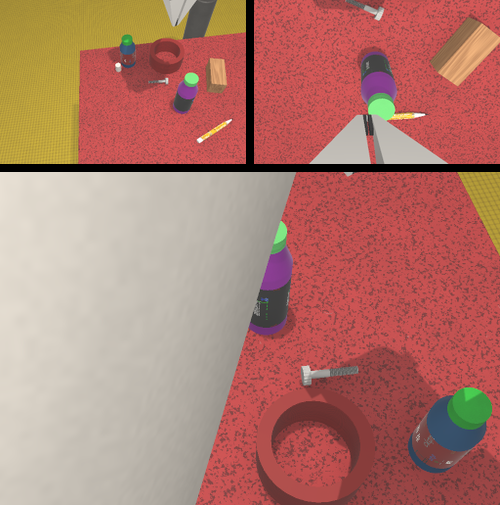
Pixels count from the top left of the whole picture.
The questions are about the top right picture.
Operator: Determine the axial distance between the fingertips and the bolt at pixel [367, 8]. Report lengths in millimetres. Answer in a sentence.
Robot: Measured along the approach axis, the fingertips are short of the bolt at pixel [367, 8] by 231 millimetres.
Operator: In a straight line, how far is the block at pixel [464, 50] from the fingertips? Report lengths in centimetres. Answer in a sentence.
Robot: The block at pixel [464, 50] lies roughly 24.9 centimetres from the fingertips.
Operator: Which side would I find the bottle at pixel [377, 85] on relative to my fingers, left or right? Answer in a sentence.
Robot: To center on the bottle at pixel [377, 85], the arm must translate right.
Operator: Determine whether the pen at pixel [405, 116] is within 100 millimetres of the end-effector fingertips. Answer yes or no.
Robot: no
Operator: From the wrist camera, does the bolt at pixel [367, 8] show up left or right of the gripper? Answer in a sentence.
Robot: The lateral correction needed for the bolt at pixel [367, 8] is to the right.
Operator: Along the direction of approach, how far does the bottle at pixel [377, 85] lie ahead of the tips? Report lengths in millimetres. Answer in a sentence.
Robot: The approach-axis offset between the TCP and the bottle at pixel [377, 85] is 138 millimetres.
